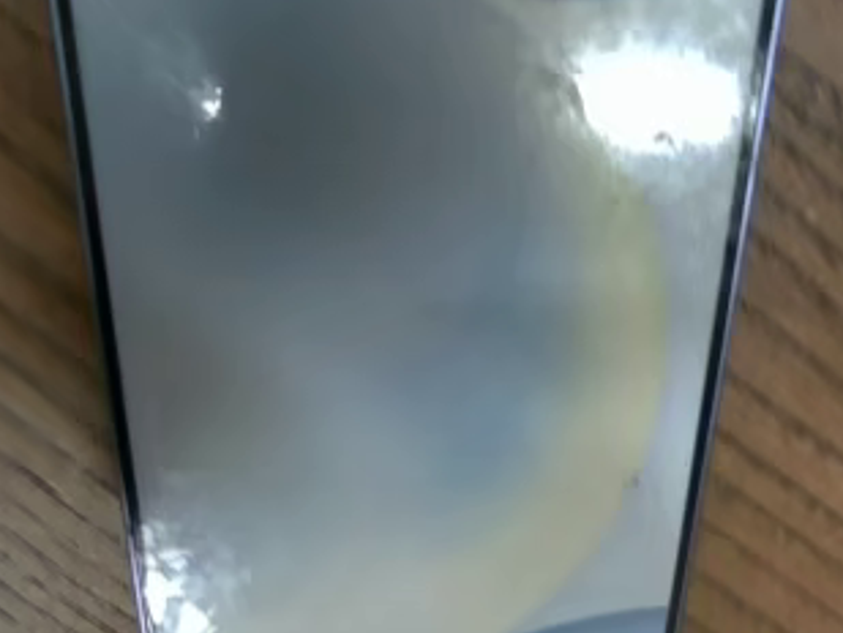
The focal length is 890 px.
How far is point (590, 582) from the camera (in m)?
0.123
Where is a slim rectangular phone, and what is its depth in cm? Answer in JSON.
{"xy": [416, 135], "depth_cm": 9.7}
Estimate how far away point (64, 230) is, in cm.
10.5
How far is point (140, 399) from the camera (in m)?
0.106
